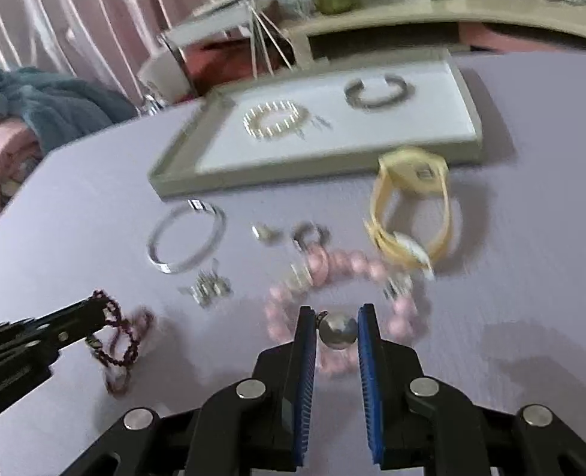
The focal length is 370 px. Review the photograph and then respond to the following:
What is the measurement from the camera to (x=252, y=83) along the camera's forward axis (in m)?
0.439

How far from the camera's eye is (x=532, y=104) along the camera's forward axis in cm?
28.9

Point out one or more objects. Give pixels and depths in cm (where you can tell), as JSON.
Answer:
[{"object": "small silver ball pendant", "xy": [338, 332], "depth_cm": 12.0}, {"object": "grey cuff bangle", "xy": [377, 93]}, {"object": "pearl bracelet", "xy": [275, 121]}, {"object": "pink bead bracelet", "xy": [332, 269]}, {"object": "grey tray", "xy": [177, 180], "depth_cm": 32.5}]

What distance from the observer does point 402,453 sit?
0.211 feet

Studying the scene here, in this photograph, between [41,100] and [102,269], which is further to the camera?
[41,100]

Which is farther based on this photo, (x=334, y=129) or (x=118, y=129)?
(x=118, y=129)

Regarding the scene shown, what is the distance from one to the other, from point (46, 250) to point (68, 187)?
0.140m

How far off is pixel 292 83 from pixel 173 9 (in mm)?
821

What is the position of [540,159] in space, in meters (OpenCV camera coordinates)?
(0.194, -0.062, 0.240)

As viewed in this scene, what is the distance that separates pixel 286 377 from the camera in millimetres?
86

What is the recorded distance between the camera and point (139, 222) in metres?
0.340

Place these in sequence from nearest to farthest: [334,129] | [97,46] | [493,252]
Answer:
[493,252] → [334,129] → [97,46]

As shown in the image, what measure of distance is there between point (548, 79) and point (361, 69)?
8.74 inches

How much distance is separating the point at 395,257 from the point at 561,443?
0.163m

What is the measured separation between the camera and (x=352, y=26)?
25.86 inches

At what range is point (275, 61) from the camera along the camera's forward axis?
732mm

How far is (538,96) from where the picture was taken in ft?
0.973

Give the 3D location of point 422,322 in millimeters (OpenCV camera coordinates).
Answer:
(70, 47, 190)
